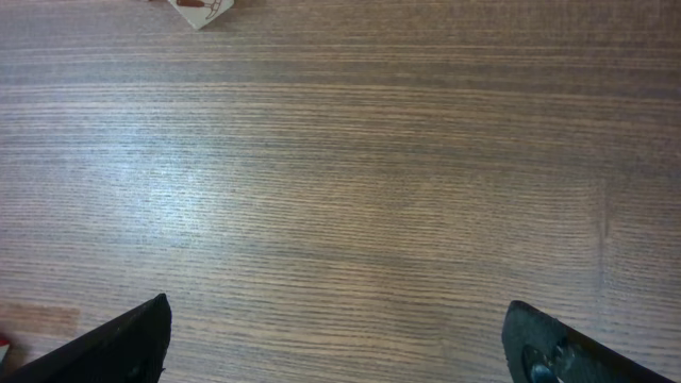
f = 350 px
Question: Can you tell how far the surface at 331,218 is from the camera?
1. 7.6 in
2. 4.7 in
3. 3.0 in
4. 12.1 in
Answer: 1.

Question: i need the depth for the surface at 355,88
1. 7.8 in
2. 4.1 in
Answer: 1.

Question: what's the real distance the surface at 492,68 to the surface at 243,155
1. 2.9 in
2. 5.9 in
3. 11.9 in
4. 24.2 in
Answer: 2.

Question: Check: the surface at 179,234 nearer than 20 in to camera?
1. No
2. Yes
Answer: 2.

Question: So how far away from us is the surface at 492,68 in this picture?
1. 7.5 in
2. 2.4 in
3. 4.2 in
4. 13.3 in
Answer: 1.

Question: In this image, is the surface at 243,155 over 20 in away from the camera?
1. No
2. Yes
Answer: 1.

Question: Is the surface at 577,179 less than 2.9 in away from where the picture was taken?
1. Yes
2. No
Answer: 2.

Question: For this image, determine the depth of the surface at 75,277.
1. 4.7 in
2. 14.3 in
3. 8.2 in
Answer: 3.

